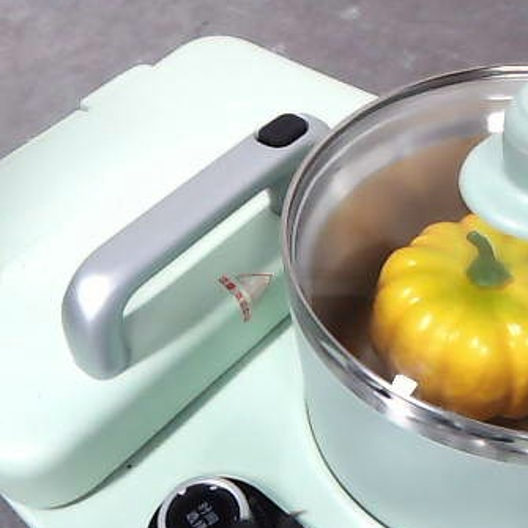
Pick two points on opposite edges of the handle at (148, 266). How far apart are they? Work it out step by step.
Real size ≈ 13.1 cm
Edges: (71, 350), (291, 113)
Size in pixels = √((291 − 71)² + (350 − 113)²) = 323 px
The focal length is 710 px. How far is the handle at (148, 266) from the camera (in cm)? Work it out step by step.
Depth = focal length × real size ÷ size in pixels = 710 × 13.1 ÷ 323 = 28.8 cm
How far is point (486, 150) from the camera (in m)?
0.21
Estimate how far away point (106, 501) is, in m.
0.28
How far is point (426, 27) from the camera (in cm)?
55.2
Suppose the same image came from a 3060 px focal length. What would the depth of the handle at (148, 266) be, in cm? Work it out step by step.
Depth = focal length × real size ÷ size in pixels = 3060 × 13.1 ÷ 323 = 124.1 cm
